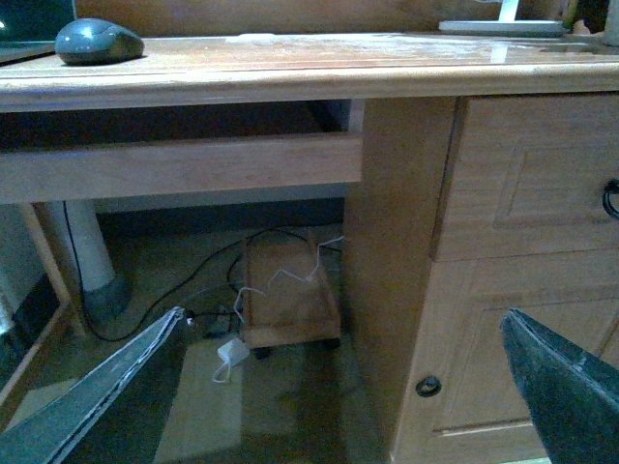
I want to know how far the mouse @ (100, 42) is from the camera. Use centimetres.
around 38 centimetres
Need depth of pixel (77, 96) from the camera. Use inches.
around 12 inches
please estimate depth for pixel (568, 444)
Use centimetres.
around 8 centimetres
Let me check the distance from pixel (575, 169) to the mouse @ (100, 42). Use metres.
around 0.52 metres
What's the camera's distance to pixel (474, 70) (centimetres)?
around 35 centimetres
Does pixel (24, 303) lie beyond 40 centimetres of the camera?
yes
